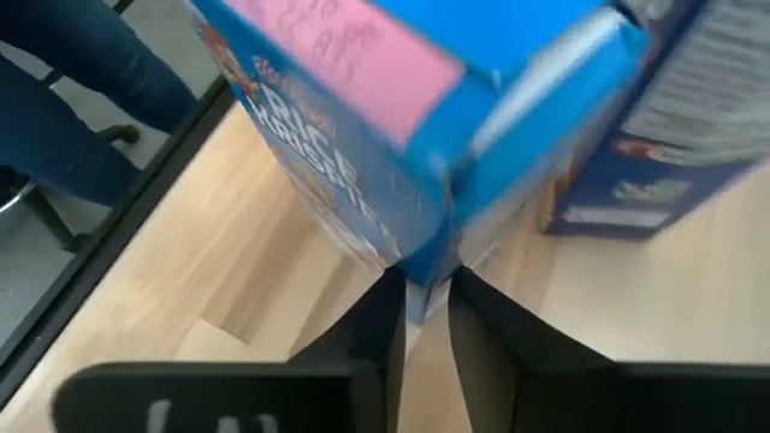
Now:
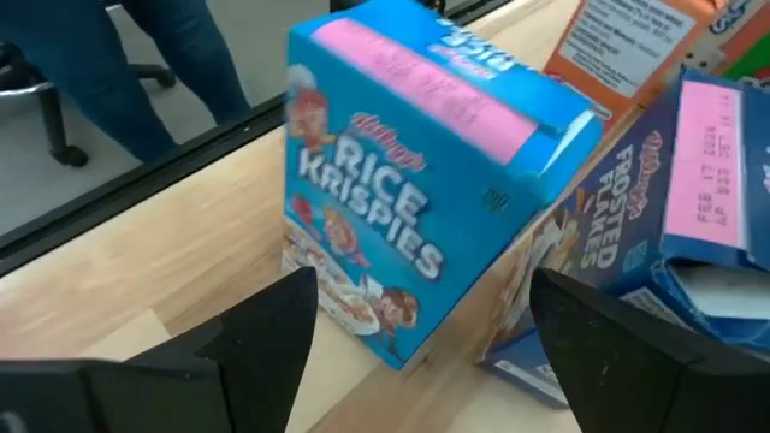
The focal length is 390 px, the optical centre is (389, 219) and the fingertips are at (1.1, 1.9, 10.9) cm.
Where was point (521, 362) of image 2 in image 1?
[593, 198]
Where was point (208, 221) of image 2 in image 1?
[215, 215]
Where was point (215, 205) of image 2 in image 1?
[215, 196]
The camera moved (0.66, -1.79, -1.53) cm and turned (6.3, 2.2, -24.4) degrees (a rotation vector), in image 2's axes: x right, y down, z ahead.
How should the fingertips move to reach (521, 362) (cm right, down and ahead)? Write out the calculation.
In image 1: (593, 198)
Lens distortion: small
Without the rotation = (593, 198) rotated by (-6.3, -2.2, 24.4) degrees = (559, 322)
Parallax in y = 322 - 362 = -40 px
Pixels from centre = 322 - 219 = 103 px
Depth = (focal length * move down - pixels from centre * move ahead) / parallax = (390 * (-1.79) - 103 * (-1.53)) / (-40) = (-698.1 - (-157.59)) / (-40) = -540.51 / (-40) = 13.5 cm
Right of the camera = (x - centre x) * depth / focal length = (521 - 389) * 13.5 / 390 = 4.6 cm
Down from the camera = (y - centre y) * depth / focal length = (362 - 219) * 13.5 / 390 = 5.0 cm
Offset = (right, down, depth) - fingertips = (4.6, 5.0, 13.5) - (1.1, 1.9, 10.9) = (3.5, 3.1, 2.6) cm
Between the fingers? no
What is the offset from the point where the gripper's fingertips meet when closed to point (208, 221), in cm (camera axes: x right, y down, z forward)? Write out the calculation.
In image 1: (215, 215)
Lens distortion: small
Without the rotation = (215, 215) rotated by (-6.3, -2.2, 24.4) degrees = (207, 181)
Parallax in y = 181 - 221 = -40 px
Pixels from centre = 181 - 219 = -38 px
Depth = (focal length * move down - pixels from centre * move ahead) / parallax = (390 * (-1.79) - (-38) * (-1.53)) / (-40) = (-698.1 - 58.14) / (-40) = -756.24 / (-40) = 18.9 cm
Right of the camera = (x - centre x) * depth / focal length = (208 - 389) * 18.9 / 390 = -8.8 cm
Down from the camera = (y - centre y) * depth / focal length = (221 - 219) * 18.9 / 390 = 0.1 cm
Offset = (right, down, depth) - fingertips = (-8.8, 0.1, 18.9) - (1.1, 1.9, 10.9) = (-9.9, -1.8, 8.0) cm
Between the fingers? no
